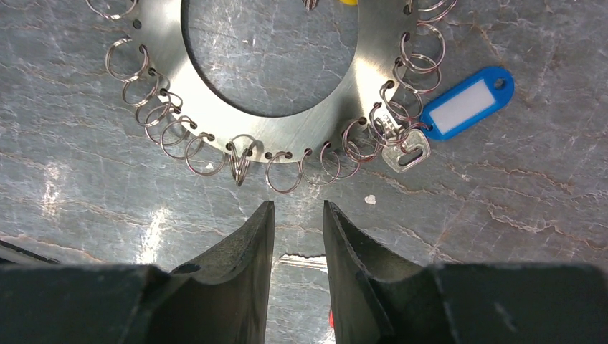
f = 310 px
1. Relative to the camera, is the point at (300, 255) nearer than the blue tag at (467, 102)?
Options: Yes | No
No
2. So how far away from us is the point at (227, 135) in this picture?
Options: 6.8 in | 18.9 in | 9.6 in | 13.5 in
6.8 in
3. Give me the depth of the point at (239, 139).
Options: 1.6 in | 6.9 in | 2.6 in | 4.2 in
6.9 in
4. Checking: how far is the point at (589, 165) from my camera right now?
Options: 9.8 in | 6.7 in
6.7 in
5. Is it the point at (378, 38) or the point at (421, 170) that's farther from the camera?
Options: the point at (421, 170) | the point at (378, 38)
the point at (421, 170)
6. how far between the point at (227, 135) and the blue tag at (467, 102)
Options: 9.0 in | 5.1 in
5.1 in
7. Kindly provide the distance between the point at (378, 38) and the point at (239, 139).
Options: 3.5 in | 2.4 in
3.5 in
